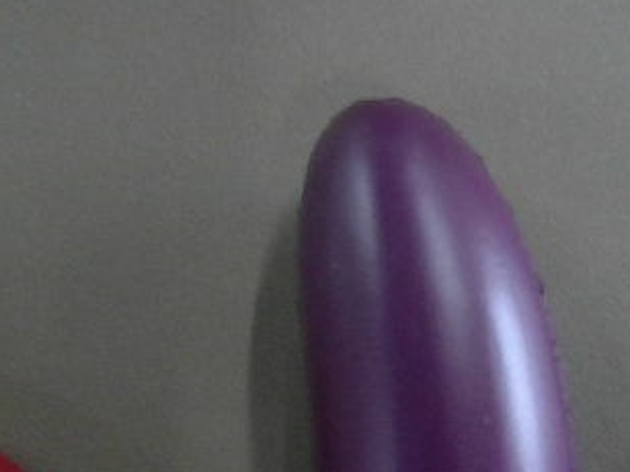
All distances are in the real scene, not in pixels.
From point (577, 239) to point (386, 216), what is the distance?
0.047 meters

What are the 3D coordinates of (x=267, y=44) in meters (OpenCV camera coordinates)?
(-0.009, -0.037, 0.187)

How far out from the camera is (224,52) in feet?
0.617

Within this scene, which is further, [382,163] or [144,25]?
[144,25]

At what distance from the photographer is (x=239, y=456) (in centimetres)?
17.6

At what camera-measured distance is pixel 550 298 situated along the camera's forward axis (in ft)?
0.572

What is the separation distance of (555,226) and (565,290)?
1.2 cm

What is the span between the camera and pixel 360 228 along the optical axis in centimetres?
14.9

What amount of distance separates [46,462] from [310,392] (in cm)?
5.6

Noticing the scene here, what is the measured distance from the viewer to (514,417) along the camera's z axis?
138 mm

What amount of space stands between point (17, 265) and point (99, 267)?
0.015 metres

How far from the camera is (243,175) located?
7.25 inches

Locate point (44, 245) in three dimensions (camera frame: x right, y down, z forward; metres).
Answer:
(-0.050, 0.002, 0.186)

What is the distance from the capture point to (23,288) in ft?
0.609

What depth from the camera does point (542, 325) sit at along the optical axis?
5.86 inches

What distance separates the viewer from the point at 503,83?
18.1 centimetres

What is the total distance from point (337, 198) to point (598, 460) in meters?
0.069

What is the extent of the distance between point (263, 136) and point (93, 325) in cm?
4.7

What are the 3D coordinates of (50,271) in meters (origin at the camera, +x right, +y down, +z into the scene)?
(-0.049, 0.007, 0.185)

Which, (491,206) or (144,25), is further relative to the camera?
(144,25)

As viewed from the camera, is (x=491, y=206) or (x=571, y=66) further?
(x=571, y=66)
